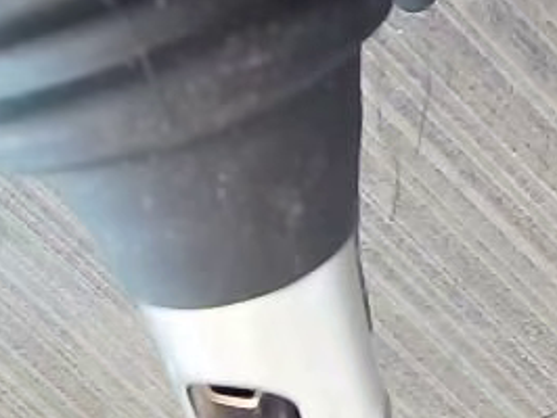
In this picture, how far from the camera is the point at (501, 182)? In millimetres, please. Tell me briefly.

The camera sees the point at (501, 182) at a depth of 607 millimetres.

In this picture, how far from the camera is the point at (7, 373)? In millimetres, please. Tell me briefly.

The camera sees the point at (7, 373) at a depth of 867 millimetres.

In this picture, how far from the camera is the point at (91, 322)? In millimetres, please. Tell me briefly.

The camera sees the point at (91, 322) at a depth of 795 millimetres.

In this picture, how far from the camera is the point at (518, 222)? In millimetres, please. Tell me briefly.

The camera sees the point at (518, 222) at a depth of 619 millimetres.

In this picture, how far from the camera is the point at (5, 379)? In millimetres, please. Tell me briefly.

The camera sees the point at (5, 379) at a depth of 871 millimetres.

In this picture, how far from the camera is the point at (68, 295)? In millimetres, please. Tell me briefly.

The camera sees the point at (68, 295) at a depth of 784 millimetres.

